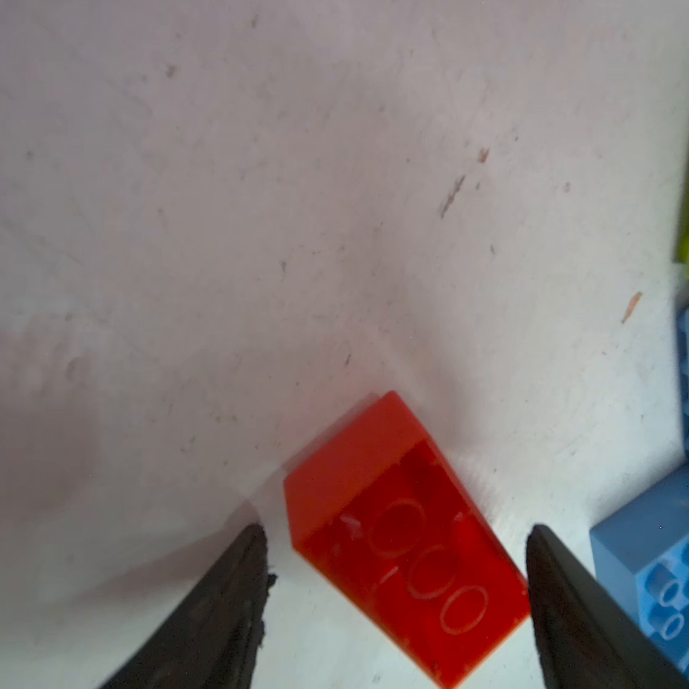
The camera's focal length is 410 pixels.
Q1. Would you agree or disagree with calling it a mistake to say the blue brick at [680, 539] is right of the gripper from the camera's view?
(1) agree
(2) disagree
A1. 2

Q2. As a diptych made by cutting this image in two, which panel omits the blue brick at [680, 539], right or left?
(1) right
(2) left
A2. 2

